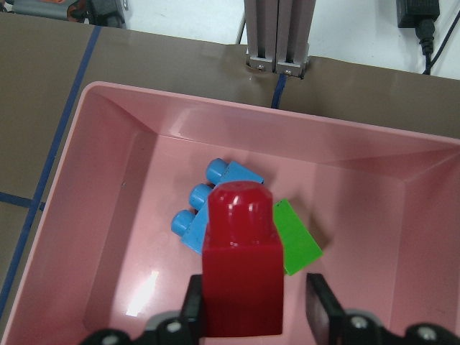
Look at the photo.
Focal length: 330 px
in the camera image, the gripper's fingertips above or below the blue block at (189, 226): below
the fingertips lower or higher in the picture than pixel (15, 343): higher
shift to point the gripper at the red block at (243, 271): left by 1 cm, up by 2 cm
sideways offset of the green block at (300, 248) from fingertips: right by 5 cm
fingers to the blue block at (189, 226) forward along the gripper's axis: 16 cm
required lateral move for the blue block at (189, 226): left
